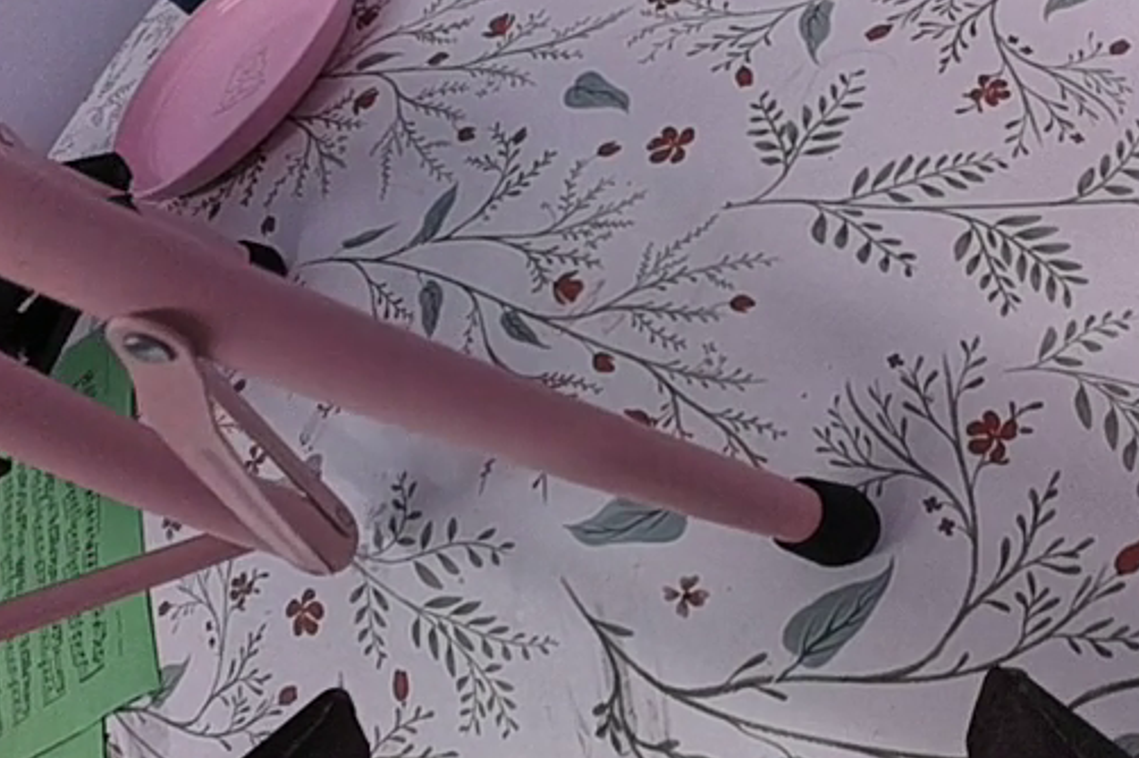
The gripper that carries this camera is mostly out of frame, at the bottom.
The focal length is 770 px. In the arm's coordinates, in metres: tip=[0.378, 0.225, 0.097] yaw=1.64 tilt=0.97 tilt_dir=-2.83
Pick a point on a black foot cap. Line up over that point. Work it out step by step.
Black foot cap: pixel (849, 529)
Where the gripper would land: (796, 720)
Gap right in the image ~ 0.018 m
Gap up in the image ~ 0.043 m
Image right, in the arm's axes = (cos(yaw), sin(yaw)) = (cos(1.64), sin(1.64)) = (-0.069, 0.998)
Image up, in the arm's axes = (-sin(yaw), cos(yaw)) = (-0.998, -0.069)
Move = gap right * image right + gap up * image up = 0.018 * (-0.069, 0.998) + 0.043 * (-0.998, -0.069) = (-0.044, 0.015) m
Target = tip + move = (0.378, 0.225) + (-0.044, 0.015) = (0.334, 0.240) m
Distance to move = sqrt((-0.044)**2 + 0.015**2) = 0.046 m
Already lined up (within 0.02 m)? 0.046 >= 0.02, so no
